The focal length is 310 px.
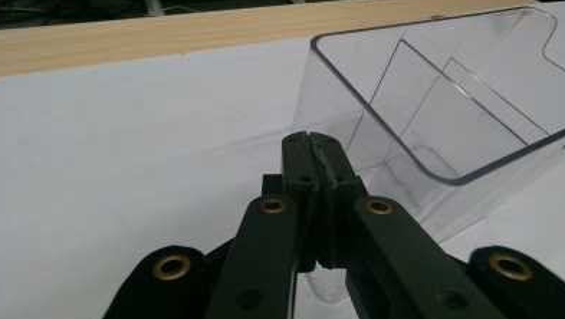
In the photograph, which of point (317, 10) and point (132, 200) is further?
point (317, 10)

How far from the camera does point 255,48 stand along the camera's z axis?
0.270m

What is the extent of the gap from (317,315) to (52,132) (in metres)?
0.182

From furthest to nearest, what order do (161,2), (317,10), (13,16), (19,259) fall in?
(161,2) > (13,16) > (317,10) > (19,259)

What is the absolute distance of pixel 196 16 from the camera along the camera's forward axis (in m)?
0.326

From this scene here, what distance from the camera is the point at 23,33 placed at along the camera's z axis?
0.270 metres

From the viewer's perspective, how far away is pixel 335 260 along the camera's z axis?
3.23 inches

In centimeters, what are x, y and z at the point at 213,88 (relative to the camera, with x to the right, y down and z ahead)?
(-5.1, -5.3, 23.1)

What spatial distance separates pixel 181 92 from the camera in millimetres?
223

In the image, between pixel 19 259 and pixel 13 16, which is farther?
pixel 13 16

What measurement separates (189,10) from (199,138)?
1.533 m

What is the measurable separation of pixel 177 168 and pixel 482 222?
0.188m

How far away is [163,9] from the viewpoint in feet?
4.802

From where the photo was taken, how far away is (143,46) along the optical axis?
0.282 meters

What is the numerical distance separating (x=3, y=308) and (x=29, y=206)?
49mm

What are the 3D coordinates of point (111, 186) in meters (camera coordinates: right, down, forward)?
(-0.093, 0.014, 0.171)

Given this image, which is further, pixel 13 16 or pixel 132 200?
pixel 13 16

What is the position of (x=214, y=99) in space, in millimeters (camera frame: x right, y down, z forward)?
(-48, -43, 224)

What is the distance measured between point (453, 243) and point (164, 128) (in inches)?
7.42

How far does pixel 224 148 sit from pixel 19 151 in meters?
0.114

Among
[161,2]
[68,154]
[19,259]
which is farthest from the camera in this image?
[161,2]

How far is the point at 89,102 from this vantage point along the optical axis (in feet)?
0.675

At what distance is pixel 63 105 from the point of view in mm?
202
